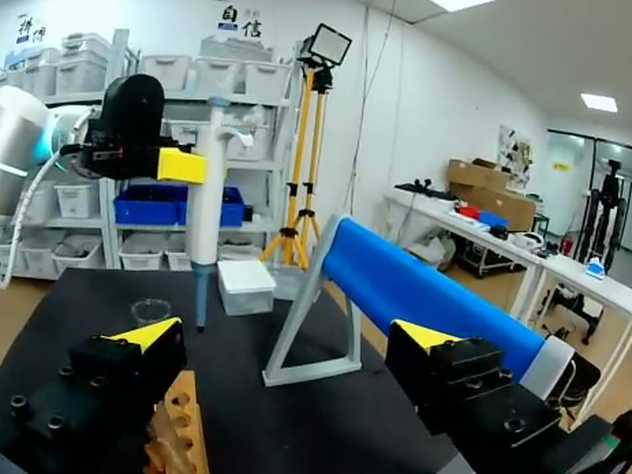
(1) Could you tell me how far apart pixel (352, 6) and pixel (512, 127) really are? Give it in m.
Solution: 3.06 meters
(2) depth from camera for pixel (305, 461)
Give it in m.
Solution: 0.28 meters
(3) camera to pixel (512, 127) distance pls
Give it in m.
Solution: 3.46 meters
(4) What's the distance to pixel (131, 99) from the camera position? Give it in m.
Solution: 0.22 meters
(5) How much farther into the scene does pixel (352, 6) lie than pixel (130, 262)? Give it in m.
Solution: 0.48 meters
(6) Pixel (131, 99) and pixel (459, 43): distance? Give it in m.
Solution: 3.68 meters
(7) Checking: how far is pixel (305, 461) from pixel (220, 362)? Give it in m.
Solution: 0.22 meters
